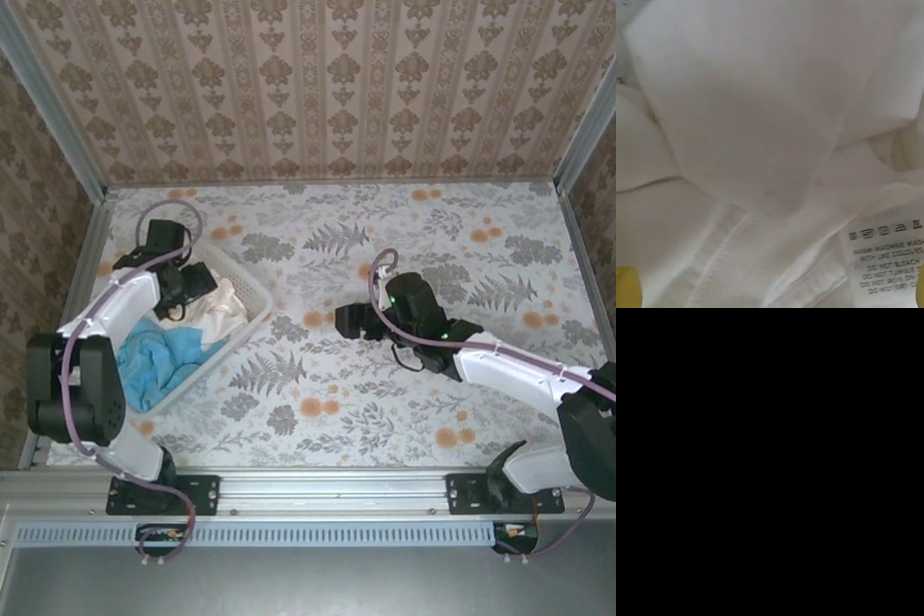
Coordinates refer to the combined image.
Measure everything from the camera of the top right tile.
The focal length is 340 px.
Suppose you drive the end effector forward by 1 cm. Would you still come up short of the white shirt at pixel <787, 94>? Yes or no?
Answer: yes
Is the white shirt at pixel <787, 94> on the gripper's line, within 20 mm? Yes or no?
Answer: no
